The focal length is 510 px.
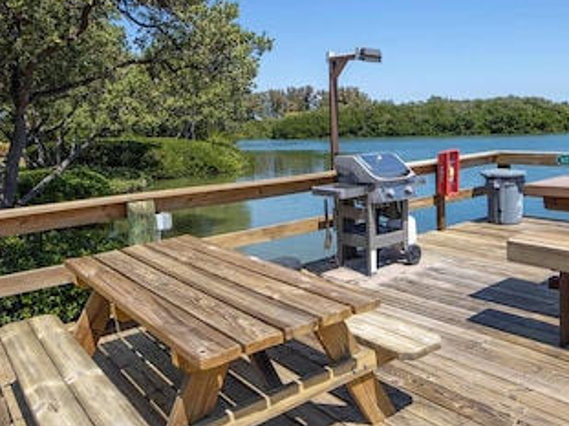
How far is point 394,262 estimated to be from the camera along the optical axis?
4523 mm

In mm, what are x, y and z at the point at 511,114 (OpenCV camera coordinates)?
(7434, -3221, 15466)

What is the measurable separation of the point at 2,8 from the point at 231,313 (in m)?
4.70

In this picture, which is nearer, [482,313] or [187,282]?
[187,282]

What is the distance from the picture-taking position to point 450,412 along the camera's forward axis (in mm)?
2165

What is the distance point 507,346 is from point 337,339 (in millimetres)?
1328

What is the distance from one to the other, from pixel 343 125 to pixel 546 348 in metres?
19.4

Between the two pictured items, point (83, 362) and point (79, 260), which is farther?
point (79, 260)

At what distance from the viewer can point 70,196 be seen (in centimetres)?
1083

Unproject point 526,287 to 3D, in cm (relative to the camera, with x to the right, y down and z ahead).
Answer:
(183, 56, 361)

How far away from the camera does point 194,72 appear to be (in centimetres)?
737

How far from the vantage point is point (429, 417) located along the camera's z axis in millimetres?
2141

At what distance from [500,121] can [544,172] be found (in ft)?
31.2

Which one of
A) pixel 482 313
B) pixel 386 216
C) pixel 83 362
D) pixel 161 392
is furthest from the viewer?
pixel 386 216

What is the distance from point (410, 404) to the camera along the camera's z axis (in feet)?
7.41

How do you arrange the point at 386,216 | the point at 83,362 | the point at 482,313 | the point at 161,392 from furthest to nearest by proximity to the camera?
the point at 386,216 → the point at 482,313 → the point at 161,392 → the point at 83,362

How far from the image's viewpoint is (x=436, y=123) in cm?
1873

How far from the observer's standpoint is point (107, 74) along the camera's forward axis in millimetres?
7237

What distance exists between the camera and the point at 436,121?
1882cm

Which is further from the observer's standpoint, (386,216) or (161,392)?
(386,216)

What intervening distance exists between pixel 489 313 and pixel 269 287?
1870 millimetres

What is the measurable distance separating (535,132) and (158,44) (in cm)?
1238

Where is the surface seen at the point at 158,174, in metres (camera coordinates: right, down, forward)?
(-4.11, -1.33, 17.74)
